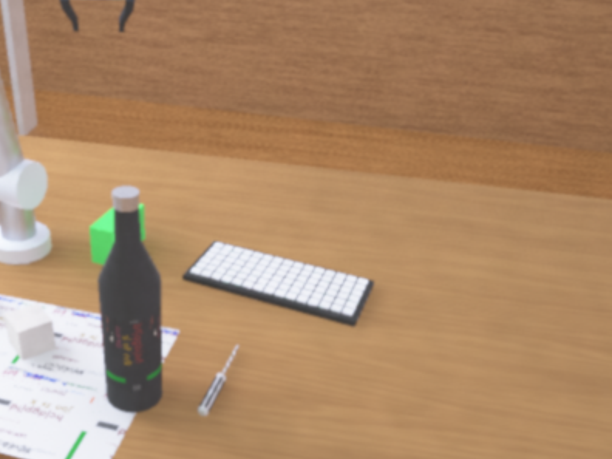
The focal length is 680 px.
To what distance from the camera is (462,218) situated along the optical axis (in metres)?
1.450

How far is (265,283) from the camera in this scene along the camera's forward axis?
1128 mm

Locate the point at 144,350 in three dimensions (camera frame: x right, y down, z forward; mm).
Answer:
(-198, 148, 810)

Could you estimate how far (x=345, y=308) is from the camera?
1.090 meters

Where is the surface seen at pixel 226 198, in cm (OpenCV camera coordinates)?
(-16.8, -6.5, 142.9)

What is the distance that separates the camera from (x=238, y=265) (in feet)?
3.843

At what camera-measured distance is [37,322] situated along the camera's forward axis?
0.913m

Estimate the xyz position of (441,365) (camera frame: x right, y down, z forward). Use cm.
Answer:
(19.8, 20.1, 101.6)

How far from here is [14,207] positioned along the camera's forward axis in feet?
3.601

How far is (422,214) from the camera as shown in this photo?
1452 millimetres

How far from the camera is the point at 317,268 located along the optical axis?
1188mm

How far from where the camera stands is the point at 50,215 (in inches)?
50.83
